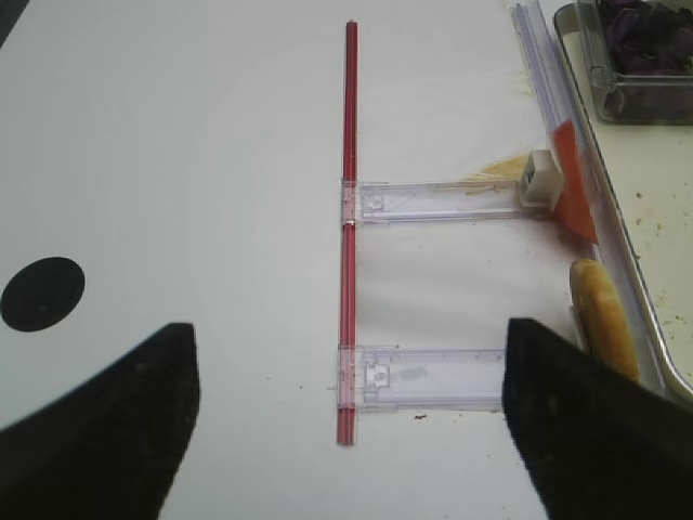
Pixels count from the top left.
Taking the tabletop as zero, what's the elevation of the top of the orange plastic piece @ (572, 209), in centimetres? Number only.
5.7
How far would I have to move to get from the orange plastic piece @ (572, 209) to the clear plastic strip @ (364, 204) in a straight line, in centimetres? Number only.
14.8
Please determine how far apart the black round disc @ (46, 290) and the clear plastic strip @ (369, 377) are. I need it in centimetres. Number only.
24.5
